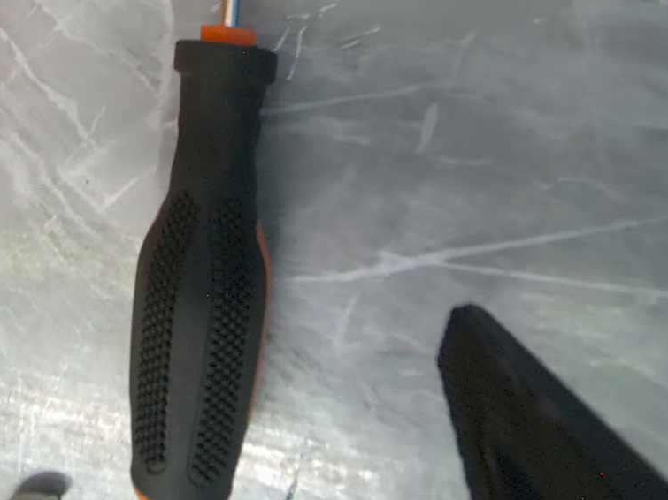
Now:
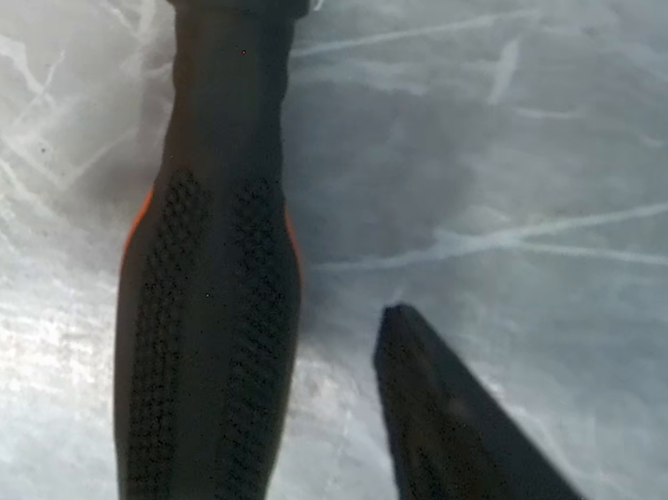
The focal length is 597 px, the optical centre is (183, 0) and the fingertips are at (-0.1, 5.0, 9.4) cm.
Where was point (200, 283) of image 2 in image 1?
[190, 273]
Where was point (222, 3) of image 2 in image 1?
[212, 73]
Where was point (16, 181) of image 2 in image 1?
[66, 205]
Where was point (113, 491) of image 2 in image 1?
[132, 460]
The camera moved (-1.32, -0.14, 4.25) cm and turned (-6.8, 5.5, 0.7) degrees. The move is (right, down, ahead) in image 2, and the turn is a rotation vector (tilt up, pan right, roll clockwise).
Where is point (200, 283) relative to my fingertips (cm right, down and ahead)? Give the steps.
Same point in image 1: (190, 273)
Lens distortion: small
With the camera's turn undone = (190, 273) rotated by (6.8, -5.5, -0.7) degrees = (136, 192)
Shift in y = 192 - 283 = -91 px
Pixels from centre = 192 - 0 = 192 px
Depth = (focal length · move down - pixels from centre · move ahead) / shift = (597 · (-0.14) - 192 · 4.25) / (-91) = (-83.58 - 816) / (-91) = -899.58 / (-91) = 9.9 cm
Right of the camera ≈ 0.3 cm
Down from the camera ≈ 4.4 cm
From the fingertips = (right, down, depth) - fingertips = (0.3, 4.4, 9.9) - (-0.1, 5.0, 9.4) = (0.4, -0.6, 0.5) cm
Is that point where the fingertips would close? maybe
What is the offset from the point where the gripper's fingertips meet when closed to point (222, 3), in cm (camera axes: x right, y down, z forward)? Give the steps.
Same point in image 1: (212, 73)
Lens distortion: small
With the camera's turn undone = (212, 73) rotated by (6.8, -5.5, -0.7) degrees = (155, 2)
Shift in x = 155 - 222 = -67 px
Pixels from centre = 155 - 183 = -28 px
Depth = (focal length · move right - pixels from centre · move ahead) / shift = (597 · (-1.32) - (-28) · 4.25) / (-67) = (-788.04 - (-119)) / (-67) = -669.04 / (-67) = 10.0 cm
Right of the camera = (x - centre x) · depth / focal length = (222 - 183) · 10.0 / 597 = 0.7 cm
Down from the camera = (y - centre y) · depth / focal length = (3 - 0) · 10.0 / 597 = 0.1 cm
From the fingertips = (right, down, depth) - fingertips = (0.7, 0.1, 10.0) - (-0.1, 5.0, 9.4) = (0.8, -4.9, 0.6) cm
Is that point where the fingertips would close? no
